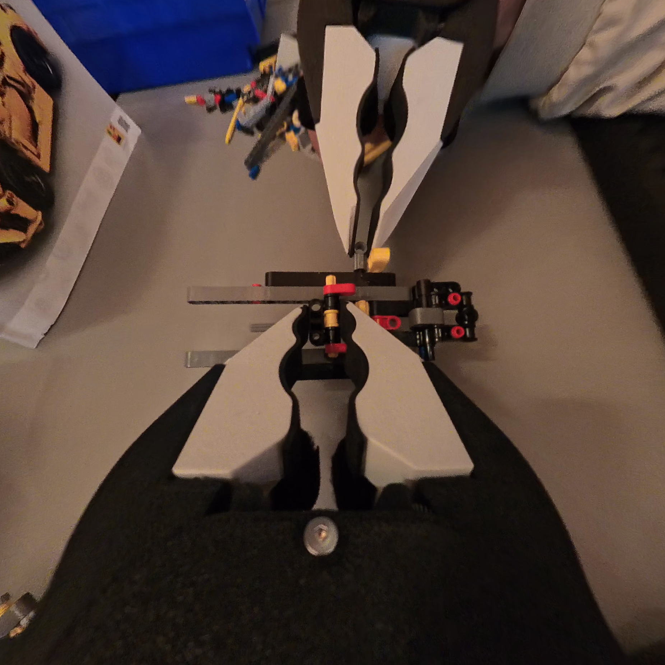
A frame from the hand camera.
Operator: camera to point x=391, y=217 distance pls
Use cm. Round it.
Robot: 15 cm
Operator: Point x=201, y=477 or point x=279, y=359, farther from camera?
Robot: point x=279, y=359
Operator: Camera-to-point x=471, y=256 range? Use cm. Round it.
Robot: 22 cm
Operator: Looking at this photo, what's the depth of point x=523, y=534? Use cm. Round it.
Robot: 5 cm
